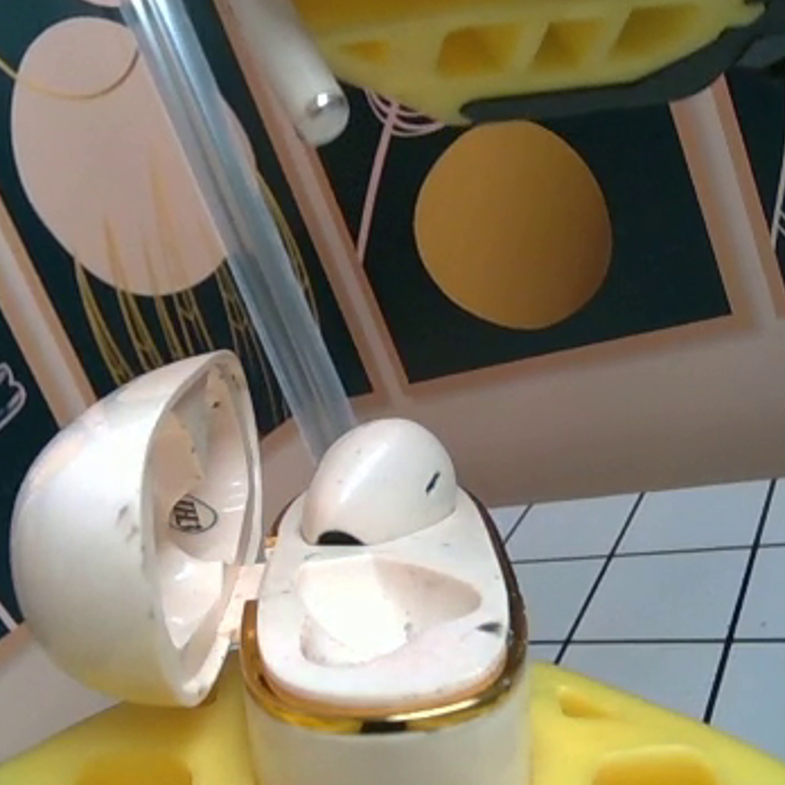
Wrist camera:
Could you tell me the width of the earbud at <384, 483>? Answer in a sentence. The span of the earbud at <384, 483> from edge to edge is 0.6 inches.
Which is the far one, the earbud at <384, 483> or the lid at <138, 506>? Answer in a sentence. Given the earbud at <384, 483> and the lid at <138, 506>, the farther one from the lens is the earbud.
